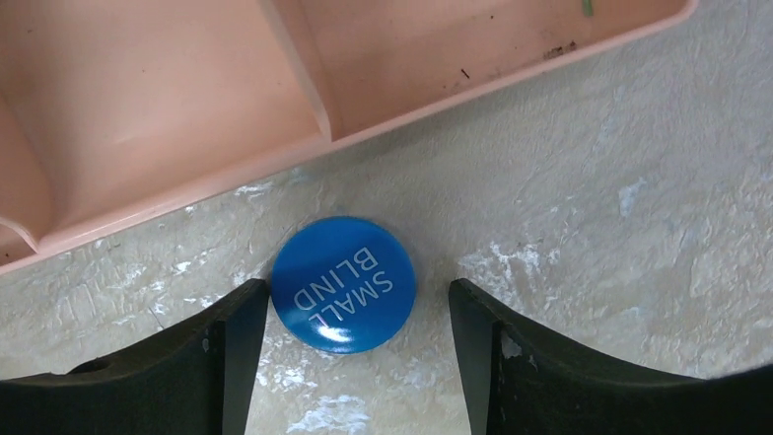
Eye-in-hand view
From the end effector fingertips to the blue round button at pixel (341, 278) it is 0.7 cm.
